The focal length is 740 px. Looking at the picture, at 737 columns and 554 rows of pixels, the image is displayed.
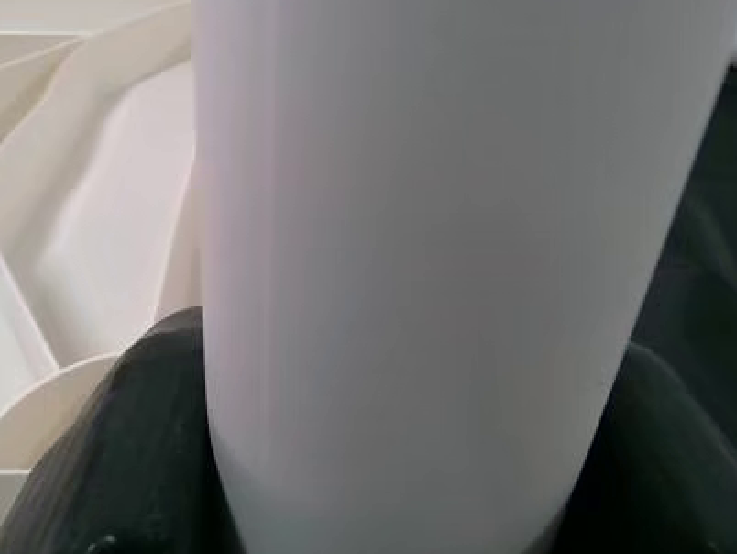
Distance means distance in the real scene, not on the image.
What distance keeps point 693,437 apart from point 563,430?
0.042 ft

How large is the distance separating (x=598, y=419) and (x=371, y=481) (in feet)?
0.069

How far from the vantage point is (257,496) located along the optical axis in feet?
0.196

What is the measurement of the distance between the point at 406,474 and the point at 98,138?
297 mm

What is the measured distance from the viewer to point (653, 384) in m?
0.069

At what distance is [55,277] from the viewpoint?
0.240 meters

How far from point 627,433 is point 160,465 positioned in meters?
0.039

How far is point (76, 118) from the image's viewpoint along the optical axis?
31.3 cm

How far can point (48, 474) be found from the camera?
5.9 centimetres

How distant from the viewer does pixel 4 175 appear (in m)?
0.245

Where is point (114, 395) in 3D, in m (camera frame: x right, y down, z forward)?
(-0.023, 0.011, 0.065)

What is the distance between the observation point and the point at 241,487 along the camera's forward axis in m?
0.061

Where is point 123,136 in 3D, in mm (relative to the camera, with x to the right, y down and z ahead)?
(-109, -62, 320)

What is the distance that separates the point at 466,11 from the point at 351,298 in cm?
2.1

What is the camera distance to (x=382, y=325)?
0.052m

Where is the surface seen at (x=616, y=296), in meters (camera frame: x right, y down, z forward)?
(0.018, 0.001, 0.057)

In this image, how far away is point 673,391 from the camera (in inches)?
2.70
